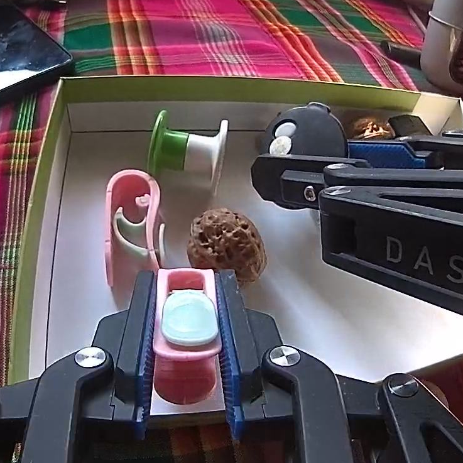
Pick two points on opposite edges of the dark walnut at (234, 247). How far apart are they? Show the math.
True size ≈ 2.9 cm
Opposite edges: (190, 230), (266, 260)
Size in the image = √((266 - 190)² + (260 - 230)²) = 82 px
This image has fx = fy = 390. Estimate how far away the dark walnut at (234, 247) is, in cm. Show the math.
Distance = focal length × true size / size in the image = 390 × 2.9 / 82 = 13.8 cm
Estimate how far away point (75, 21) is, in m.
0.284
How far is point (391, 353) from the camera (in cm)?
13.3
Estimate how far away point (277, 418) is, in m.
0.064
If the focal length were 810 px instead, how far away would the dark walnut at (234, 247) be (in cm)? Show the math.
Distance = focal length × true size / size in the image = 810 × 2.9 / 82 = 28.6 cm
